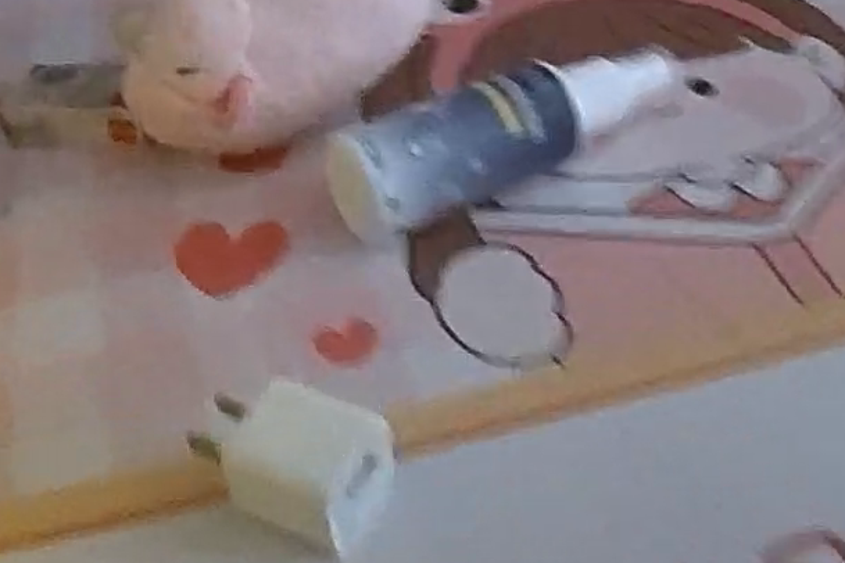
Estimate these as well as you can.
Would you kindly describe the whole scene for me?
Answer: A printed mat with a checked pattern, hearts and a cartoon character lies on a pale surface. A pink plush toy and a small blue-and-white bottle lie on it, and a white plug with two prongs sits at its orange-yellow edge. The image is somewhat blurry.
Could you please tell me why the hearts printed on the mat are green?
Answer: The hearts on the mat are actually red, not green.
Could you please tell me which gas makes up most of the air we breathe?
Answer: Nitrogen makes up most of the air, at about 78 percent.
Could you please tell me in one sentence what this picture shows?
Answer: It shows a pink plush toy, a small bottle with a white top and a white charger plug on and around a colourful cartoon-printed mat.
How far are the dark blue spray bottle at (478, 150) and the white USB charger plug at (300, 465) from each other? Give it in centimeters. No need to be exact.
Answer: About 11 cm, straight-line.
Check whether the white USB charger plug at (300, 465) measures more than 5 cm from side to side.
Answer: No.
